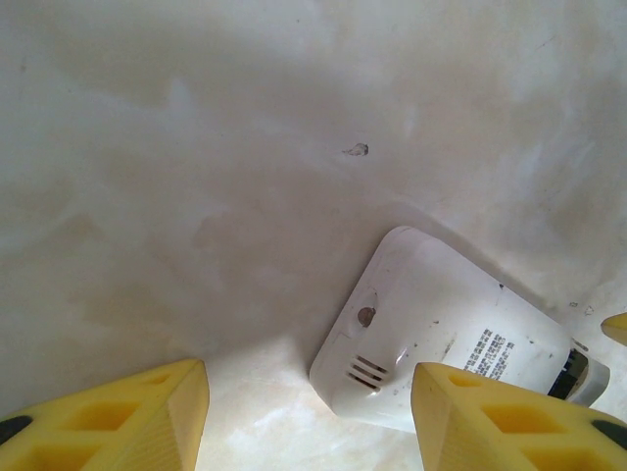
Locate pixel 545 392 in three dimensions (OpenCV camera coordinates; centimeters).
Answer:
(8.7, 5.6, 13.9)

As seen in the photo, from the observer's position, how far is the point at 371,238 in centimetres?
10.6

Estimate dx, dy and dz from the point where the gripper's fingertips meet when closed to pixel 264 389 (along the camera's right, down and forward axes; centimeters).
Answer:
(-1.2, 0.6, 0.9)

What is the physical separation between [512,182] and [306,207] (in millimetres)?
77

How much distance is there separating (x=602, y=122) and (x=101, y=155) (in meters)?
0.165

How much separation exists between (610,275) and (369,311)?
0.143 metres

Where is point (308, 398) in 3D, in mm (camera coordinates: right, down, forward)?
(0, 46, 111)

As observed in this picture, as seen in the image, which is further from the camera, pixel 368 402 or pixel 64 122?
pixel 368 402

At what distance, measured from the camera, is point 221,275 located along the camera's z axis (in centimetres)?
8.8

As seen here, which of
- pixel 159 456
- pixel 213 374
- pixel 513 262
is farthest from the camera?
pixel 513 262

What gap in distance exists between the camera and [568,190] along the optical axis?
143mm

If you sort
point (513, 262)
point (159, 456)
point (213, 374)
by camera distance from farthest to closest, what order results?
point (513, 262) > point (213, 374) > point (159, 456)

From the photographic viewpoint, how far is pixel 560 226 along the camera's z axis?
14.7 cm

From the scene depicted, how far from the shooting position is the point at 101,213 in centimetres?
7.3

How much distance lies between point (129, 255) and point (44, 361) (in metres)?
0.027

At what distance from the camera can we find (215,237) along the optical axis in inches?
3.36

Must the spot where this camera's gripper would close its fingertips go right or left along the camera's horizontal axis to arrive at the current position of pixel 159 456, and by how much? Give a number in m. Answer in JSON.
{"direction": "left", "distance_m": 0.026}

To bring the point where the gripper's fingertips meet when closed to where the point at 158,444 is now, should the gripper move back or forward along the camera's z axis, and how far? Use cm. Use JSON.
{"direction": "back", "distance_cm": 2.8}

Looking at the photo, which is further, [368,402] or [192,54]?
[368,402]

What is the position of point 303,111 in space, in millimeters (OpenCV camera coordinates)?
(-1, -29, 86)

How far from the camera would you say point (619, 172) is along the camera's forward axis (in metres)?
0.156

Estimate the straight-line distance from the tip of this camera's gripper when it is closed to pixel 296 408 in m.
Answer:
0.022

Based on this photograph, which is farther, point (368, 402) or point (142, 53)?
point (368, 402)

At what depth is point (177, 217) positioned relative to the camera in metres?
0.080

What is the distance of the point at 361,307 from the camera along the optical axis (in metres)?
0.107
